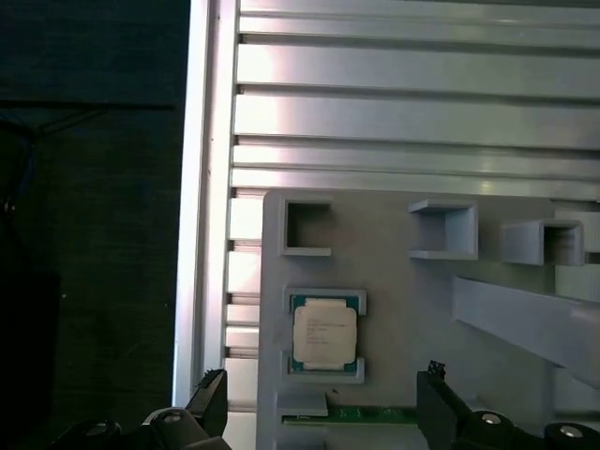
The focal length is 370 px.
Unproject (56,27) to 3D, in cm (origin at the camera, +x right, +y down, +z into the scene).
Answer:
(-75.6, -63.2, 114.6)

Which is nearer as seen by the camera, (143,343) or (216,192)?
(216,192)

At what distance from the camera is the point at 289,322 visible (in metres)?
0.269

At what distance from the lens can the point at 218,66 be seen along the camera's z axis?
284 millimetres

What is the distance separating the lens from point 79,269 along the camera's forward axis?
1108 millimetres

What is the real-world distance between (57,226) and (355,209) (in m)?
1.141

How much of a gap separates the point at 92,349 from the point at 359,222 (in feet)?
3.662

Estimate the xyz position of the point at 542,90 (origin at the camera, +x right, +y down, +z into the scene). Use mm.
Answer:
(188, -108, 284)

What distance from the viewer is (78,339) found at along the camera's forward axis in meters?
1.099

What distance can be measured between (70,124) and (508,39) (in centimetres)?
112.4

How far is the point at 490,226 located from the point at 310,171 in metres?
0.140

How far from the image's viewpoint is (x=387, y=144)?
0.283 m

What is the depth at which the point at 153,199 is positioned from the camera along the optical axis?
1116 millimetres

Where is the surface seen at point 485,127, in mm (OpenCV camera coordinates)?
(143, -79, 283)

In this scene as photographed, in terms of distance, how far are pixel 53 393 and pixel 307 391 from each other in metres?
1.168

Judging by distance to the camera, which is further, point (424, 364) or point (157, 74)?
point (157, 74)

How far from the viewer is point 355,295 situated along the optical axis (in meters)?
0.260

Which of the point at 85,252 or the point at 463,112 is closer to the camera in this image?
the point at 463,112

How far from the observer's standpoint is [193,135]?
0.921 ft

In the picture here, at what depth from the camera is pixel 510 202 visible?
0.276m

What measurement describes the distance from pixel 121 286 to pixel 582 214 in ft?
3.701
